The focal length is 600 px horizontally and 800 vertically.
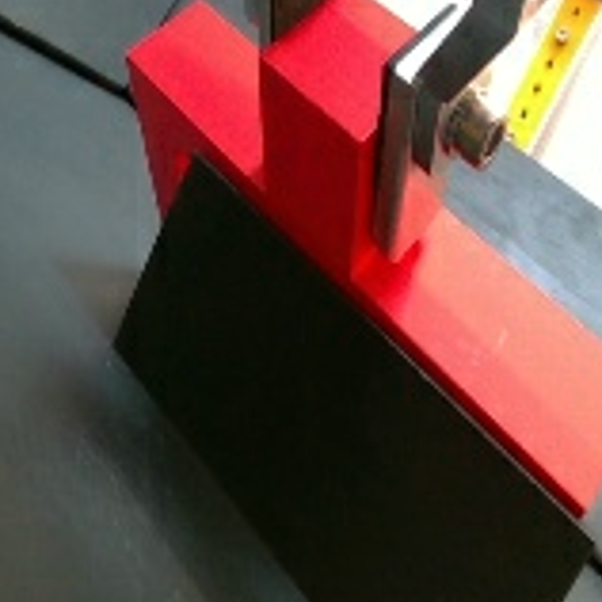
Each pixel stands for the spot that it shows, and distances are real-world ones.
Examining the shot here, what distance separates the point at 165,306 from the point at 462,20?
96 millimetres

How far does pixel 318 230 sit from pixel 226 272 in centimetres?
2.8

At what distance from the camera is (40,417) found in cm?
12.9

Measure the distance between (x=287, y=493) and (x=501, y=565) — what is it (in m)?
0.05

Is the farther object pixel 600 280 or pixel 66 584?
pixel 600 280

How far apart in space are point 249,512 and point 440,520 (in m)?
0.05

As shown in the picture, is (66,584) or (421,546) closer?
(66,584)

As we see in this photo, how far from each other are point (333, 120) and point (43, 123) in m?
0.23

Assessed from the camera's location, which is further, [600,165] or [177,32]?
[600,165]

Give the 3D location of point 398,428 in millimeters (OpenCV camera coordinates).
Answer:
(22, 21, 133)

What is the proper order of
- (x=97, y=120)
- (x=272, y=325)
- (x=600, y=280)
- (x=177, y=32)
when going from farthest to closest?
1. (x=600, y=280)
2. (x=97, y=120)
3. (x=177, y=32)
4. (x=272, y=325)

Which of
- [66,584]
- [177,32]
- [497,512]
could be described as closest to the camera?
[66,584]

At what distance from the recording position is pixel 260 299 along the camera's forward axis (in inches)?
5.96

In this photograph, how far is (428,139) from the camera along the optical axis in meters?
0.11

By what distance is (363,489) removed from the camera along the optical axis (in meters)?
0.14

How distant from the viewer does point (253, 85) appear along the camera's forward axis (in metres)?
0.18

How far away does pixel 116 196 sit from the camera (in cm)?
28.3

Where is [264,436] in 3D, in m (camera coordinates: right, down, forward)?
(-0.009, 0.025, 0.149)

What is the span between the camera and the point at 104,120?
1.298 feet

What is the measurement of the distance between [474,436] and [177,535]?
6.5 centimetres

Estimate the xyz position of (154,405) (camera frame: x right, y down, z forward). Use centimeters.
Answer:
(-4.0, 2.1, 16.3)

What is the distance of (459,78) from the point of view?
0.354 feet

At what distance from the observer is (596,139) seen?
2.563 feet
